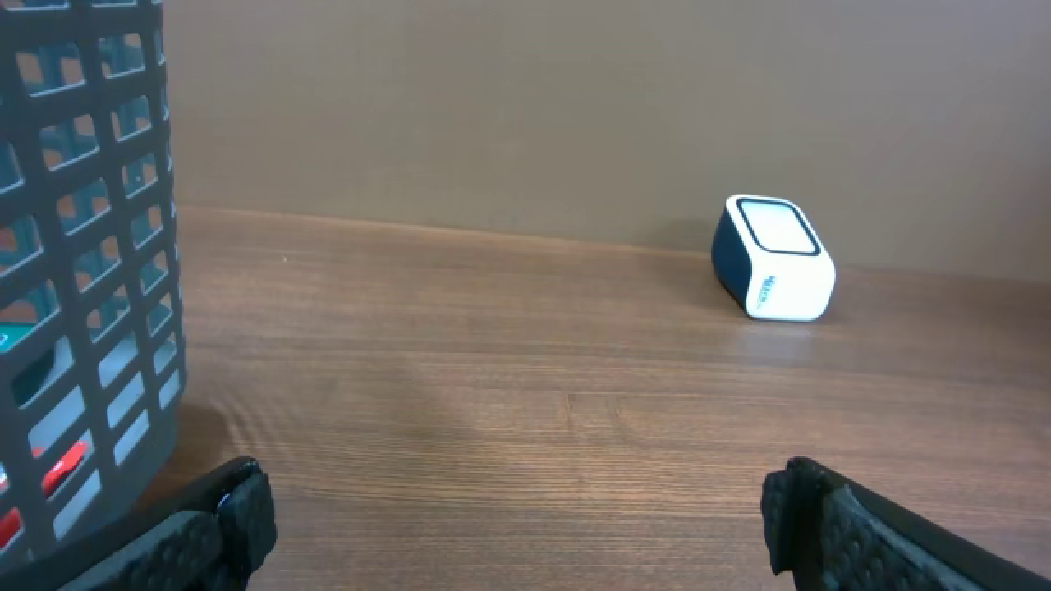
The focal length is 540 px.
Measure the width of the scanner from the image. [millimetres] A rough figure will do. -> 116 mm.
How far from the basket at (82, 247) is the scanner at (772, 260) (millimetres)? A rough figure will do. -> 503 mm.
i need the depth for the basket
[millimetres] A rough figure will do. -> 191 mm.
